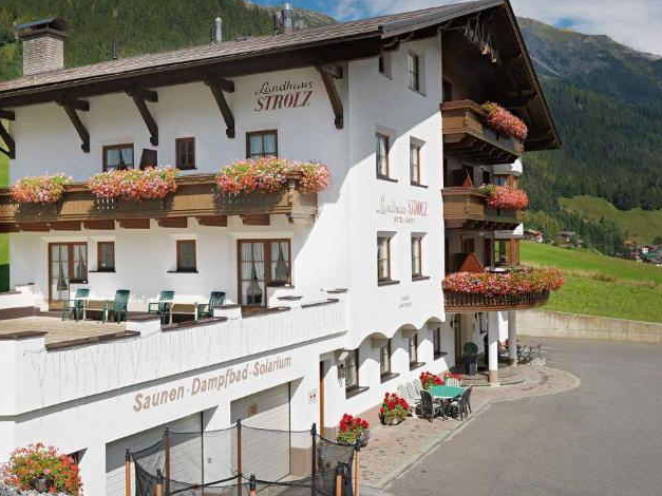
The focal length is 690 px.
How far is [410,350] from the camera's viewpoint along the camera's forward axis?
80.6 feet

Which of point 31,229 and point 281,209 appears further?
point 31,229

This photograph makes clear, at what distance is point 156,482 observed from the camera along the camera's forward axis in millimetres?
9185

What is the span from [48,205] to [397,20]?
1201cm

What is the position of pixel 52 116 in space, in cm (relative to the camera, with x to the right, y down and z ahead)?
(-978, -461, 2400)

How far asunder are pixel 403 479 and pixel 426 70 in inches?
555

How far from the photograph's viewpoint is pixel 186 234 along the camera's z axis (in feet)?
70.5

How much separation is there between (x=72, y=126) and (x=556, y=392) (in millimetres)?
19987

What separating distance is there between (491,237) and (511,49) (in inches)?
315

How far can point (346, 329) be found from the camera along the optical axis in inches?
767

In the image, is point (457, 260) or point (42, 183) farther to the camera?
point (457, 260)

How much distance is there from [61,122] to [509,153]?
17701 millimetres

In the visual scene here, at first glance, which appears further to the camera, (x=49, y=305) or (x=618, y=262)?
(x=618, y=262)

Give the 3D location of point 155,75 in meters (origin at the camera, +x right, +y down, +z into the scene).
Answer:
(-5.10, -5.01, 20.09)

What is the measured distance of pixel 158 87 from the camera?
2066 centimetres

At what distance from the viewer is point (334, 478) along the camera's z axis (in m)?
9.90

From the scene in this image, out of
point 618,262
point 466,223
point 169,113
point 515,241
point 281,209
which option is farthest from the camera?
point 618,262

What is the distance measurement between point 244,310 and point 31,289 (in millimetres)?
8767

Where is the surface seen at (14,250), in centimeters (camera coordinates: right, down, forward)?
(-1135, 9, 2423)

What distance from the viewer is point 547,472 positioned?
17.0 metres

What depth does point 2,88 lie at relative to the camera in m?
23.7

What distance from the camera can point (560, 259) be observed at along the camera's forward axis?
64.8 m

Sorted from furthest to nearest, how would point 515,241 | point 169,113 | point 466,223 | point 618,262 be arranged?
1. point 618,262
2. point 515,241
3. point 466,223
4. point 169,113
